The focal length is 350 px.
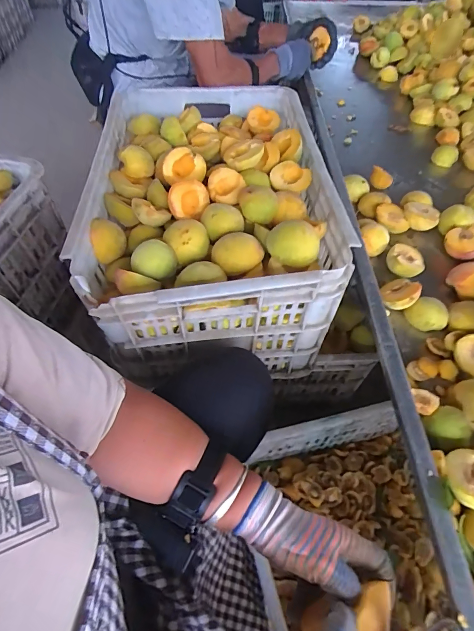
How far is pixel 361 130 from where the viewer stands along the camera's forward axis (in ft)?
3.102

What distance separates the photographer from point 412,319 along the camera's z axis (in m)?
0.556

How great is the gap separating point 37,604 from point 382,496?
2.062 ft

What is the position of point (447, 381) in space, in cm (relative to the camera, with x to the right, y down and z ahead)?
(30.1, 9.5, 50.2)

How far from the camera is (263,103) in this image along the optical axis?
2.340 ft

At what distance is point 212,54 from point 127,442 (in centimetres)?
80.5

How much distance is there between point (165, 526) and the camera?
352 millimetres

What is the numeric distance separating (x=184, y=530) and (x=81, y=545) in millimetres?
152

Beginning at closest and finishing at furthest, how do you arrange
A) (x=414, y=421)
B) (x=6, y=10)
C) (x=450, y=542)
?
(x=450, y=542)
(x=414, y=421)
(x=6, y=10)

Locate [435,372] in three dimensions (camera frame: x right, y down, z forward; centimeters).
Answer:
(28.1, 8.1, 49.7)

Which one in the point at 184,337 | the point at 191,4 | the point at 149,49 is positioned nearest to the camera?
the point at 184,337

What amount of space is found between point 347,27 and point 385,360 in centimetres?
147.8

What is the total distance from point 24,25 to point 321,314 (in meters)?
2.674

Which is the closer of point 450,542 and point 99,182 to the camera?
point 450,542

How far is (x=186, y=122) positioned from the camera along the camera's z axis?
67.9 cm

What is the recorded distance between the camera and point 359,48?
1.246 m

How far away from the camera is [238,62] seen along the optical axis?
31.46 inches

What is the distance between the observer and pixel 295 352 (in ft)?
1.884

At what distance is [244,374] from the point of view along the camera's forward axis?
456 millimetres

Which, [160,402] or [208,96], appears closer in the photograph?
[160,402]

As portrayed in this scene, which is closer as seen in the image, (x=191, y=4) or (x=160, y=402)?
(x=160, y=402)

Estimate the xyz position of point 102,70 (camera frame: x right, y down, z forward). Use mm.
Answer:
(-324, -593, 850)

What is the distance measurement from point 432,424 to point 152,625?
380 mm
